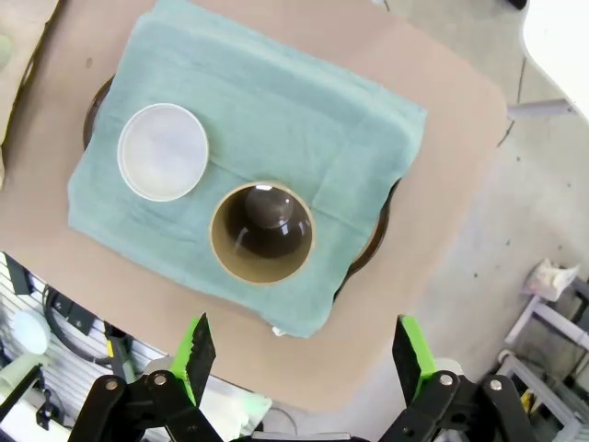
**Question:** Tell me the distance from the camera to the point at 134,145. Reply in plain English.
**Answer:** Its depth is about 35.7 cm.

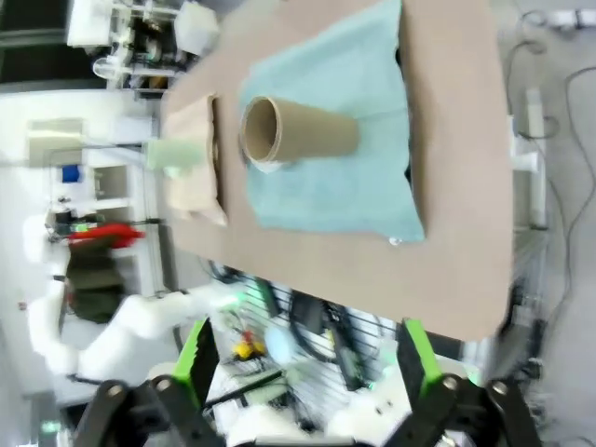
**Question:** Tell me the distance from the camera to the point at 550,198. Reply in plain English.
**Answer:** Its depth is about 96.1 cm.

